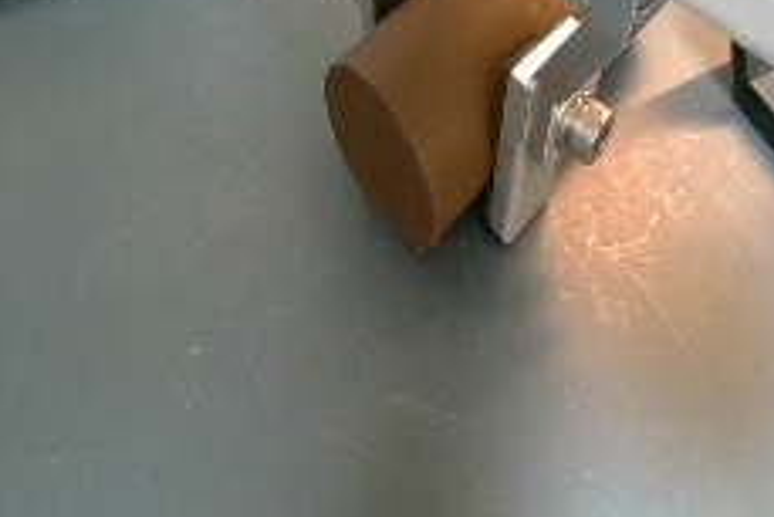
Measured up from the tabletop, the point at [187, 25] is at 0 inches.
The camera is 5 inches above the tabletop.
